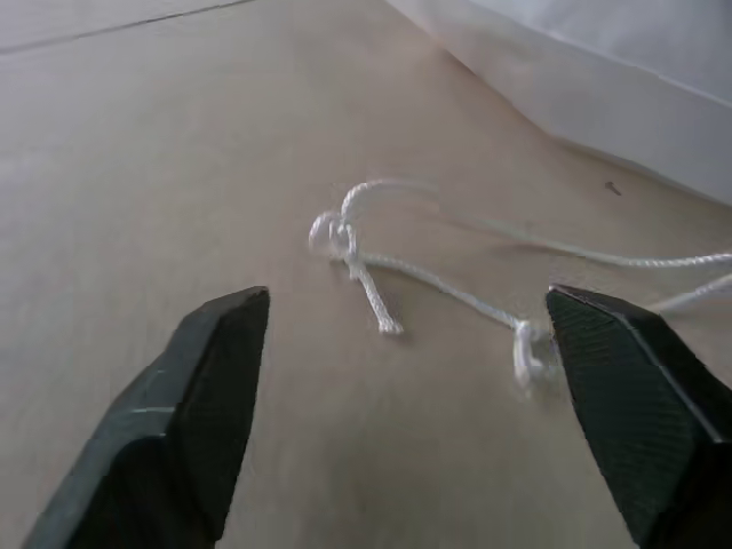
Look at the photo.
Question: What distance is the spot at (450, 485) from the camera at?
Answer: The spot at (450, 485) appears at a camera distance of 9.7 centimetres.

Question: At what distance from the camera does the little knots located at (337, 237) appear? If something is missing from the image, reply "unknown".
Answer: The depth of the little knots located at (337, 237) is 14.0 centimetres.

